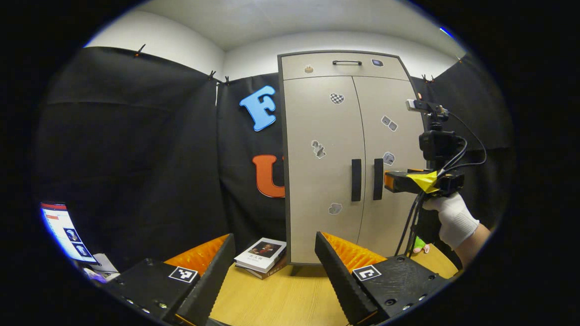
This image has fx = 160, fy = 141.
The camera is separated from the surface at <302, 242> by 524 millimeters.
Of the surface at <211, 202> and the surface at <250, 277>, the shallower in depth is the surface at <250, 277>.
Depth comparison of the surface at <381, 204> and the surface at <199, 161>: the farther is the surface at <199, 161>.
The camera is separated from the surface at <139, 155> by 480 millimeters.
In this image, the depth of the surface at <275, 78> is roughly 943 millimeters.
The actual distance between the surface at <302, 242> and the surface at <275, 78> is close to 1072 millimeters.
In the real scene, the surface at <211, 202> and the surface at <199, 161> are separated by 298 millimeters, point to point.
